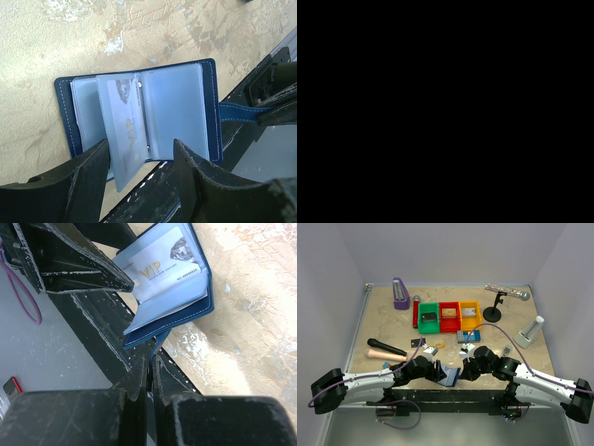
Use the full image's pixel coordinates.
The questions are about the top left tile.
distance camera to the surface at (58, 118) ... 15.1 cm
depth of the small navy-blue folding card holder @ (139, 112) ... 18.0 cm
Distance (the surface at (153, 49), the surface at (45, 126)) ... 13.3 cm
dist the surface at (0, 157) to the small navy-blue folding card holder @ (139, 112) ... 11.5 cm
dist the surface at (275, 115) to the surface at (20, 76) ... 20.0 cm
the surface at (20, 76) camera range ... 13.4 cm
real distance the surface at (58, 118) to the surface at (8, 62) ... 5.3 cm
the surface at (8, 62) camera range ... 12.9 cm
